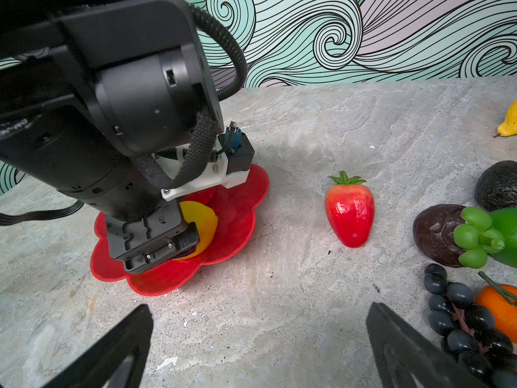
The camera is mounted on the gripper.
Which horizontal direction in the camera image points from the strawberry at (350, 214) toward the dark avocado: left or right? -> right
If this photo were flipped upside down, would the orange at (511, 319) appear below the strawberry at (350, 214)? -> no
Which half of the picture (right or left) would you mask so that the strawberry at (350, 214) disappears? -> right
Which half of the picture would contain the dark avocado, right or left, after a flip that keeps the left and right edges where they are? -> right
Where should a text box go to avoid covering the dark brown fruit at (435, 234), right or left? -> left
